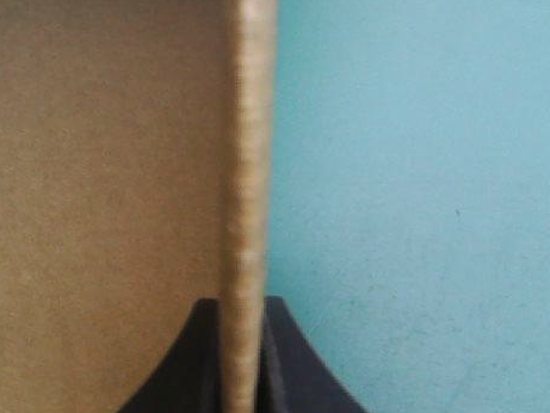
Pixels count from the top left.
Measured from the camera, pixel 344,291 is 36 cm away.
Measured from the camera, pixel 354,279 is 36 cm away.
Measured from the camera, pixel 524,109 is 39 cm away.
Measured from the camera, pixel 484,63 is 40 cm away.
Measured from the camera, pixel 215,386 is 9 cm away.
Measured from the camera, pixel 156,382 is 9 cm away.
